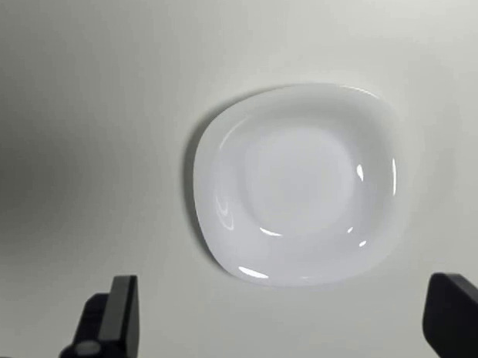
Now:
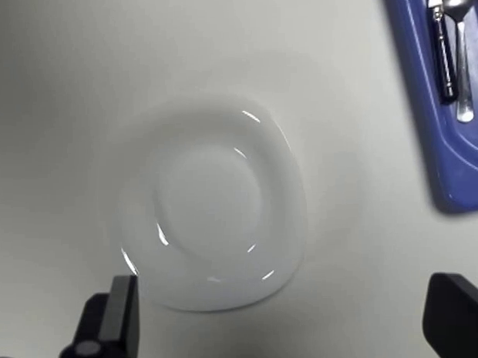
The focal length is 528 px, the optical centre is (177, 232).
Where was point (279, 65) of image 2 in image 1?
[395, 55]
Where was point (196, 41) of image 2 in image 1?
[310, 16]
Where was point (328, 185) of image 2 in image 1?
[419, 176]
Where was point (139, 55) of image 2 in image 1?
[240, 21]
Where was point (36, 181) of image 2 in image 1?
[96, 147]
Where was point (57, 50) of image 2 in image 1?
[135, 0]
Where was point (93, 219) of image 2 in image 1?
[164, 192]
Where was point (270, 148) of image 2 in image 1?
[373, 139]
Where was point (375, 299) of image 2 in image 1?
hidden
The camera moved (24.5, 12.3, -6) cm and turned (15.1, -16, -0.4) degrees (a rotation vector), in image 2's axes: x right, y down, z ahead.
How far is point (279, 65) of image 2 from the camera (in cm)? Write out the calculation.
Same point in image 1: (395, 55)
Lens distortion: small
With the camera's turn undone = (395, 55) rotated by (-15.1, 16, 0.4) degrees = (578, 186)
Shift in x = 578 - 279 = 299 px
Pixels from centre = 578 - 177 = 401 px
Depth = (focal length * move right - pixels from centre * move ahead) / shift = (528 * 24.5 - 401 * (-6)) / 299 = (12936 - (-2406)) / 299 = 15342 / 299 = 51.3 cm
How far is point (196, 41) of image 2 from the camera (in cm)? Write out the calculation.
Same point in image 1: (310, 16)
Lens distortion: small
With the camera's turn undone = (310, 16) rotated by (-15.1, 16, 0.4) degrees = (468, 153)
Shift in x = 468 - 196 = 272 px
Pixels from centre = 468 - 177 = 291 px
Depth = (focal length * move right - pixels from centre * move ahead) / shift = (528 * 24.5 - 291 * (-6)) / 272 = (12936 - (-1746)) / 272 = 14682 / 272 = 54.0 cm
